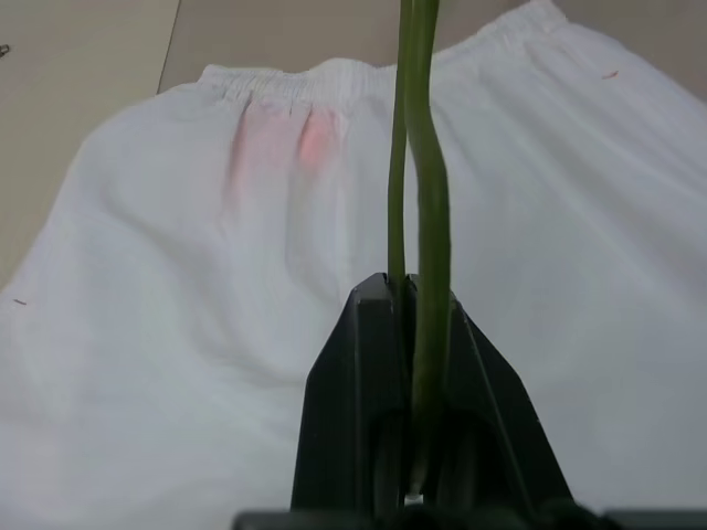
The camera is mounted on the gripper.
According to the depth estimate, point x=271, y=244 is 0.269 m from the camera.
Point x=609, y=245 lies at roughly 0.224 m from the camera.
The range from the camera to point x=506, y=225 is 0.239 m.
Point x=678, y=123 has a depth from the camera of 0.242 m.
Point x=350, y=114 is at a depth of 0.283 m.
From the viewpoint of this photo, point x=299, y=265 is 0.258 m away.
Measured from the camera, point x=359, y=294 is 0.080 m away.
